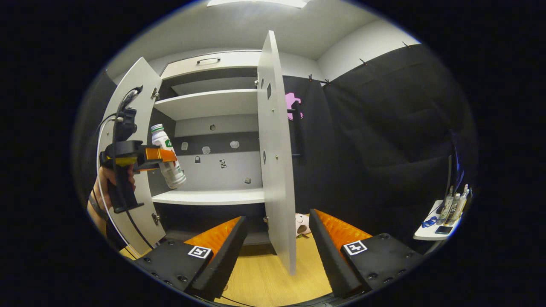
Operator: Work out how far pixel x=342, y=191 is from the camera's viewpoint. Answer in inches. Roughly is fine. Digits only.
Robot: 45
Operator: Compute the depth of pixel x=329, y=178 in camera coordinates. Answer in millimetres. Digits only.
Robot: 1137
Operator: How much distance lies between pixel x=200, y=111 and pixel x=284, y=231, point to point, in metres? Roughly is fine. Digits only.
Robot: 0.73
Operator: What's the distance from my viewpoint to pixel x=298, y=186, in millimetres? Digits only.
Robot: 1075
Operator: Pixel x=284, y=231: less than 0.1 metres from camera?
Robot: no
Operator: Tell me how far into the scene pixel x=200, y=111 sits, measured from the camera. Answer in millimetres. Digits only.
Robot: 632
